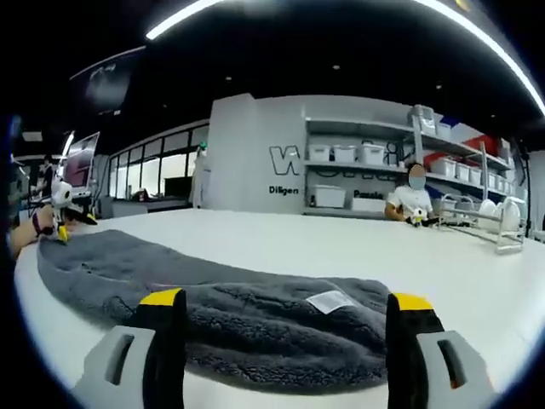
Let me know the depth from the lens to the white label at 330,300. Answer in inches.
5.9in or so.
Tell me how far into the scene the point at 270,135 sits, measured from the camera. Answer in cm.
I'd estimate 269.4cm.
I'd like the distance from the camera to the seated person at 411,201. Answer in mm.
It's roughly 1446mm from the lens.
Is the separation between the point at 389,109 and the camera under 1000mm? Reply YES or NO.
NO.
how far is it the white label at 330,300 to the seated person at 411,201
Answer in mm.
1792mm
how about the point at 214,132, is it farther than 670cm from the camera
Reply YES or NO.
NO.
